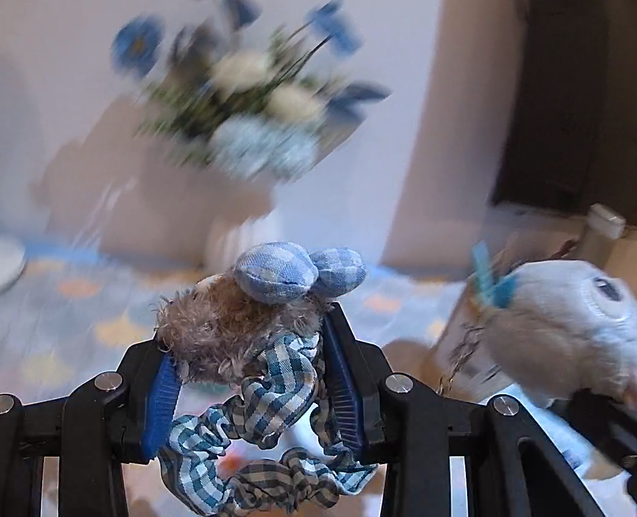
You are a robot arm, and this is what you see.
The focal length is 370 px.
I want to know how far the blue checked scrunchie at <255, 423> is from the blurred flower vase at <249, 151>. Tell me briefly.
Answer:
Approximately 28.0 cm.
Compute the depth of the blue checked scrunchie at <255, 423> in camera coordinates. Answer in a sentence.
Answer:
The camera is 9.6 cm from the blue checked scrunchie at <255, 423>.
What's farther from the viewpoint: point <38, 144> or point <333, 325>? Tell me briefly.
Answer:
Looks like point <38, 144>.
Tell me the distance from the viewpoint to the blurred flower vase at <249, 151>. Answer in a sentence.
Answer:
It's roughly 33.0 cm from the lens.
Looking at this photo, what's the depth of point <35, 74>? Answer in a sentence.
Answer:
That's 31.5 cm.
